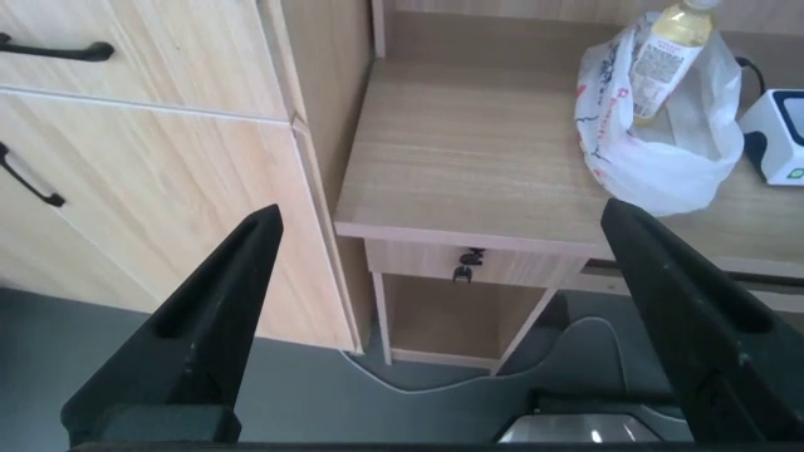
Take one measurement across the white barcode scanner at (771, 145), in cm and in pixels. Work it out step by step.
Physical size ~ 12.2 cm
Opposite edges: (771, 89), (771, 183)
Apparent size = 183 - 89 = 94 px
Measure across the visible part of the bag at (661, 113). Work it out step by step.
Physical size ~ 20.2 cm
Opposite edges: (575, 117), (736, 111)
Apparent size = sqrt((736 - 575)**2 + (117 - 111)**2) = 161 px
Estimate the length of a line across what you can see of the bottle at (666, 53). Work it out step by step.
Physical size ~ 6.2 cm
Opposite edges: (646, 41), (688, 68)
Apparent size = sqrt((688 - 646)**2 + (68 - 41)**2) = 50 px
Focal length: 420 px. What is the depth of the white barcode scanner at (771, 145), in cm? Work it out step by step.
Distance from the camera = focal length * physical size / apparent size = 420 * 12.2 / 94 = 54.5 cm
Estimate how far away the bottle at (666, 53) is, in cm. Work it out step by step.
Distance from the camera = focal length * physical size / apparent size = 420 * 6.2 / 50 = 52.1 cm
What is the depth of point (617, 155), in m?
0.47
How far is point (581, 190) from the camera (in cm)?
52.7
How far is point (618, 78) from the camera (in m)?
0.50
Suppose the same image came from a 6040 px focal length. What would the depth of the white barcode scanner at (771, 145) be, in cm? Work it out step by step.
Distance from the camera = focal length * physical size / apparent size = 6040 * 12.2 / 94 = 783.9 cm
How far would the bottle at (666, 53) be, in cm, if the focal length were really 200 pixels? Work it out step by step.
Distance from the camera = focal length * physical size / apparent size = 200 * 6.2 / 50 = 24.8 cm
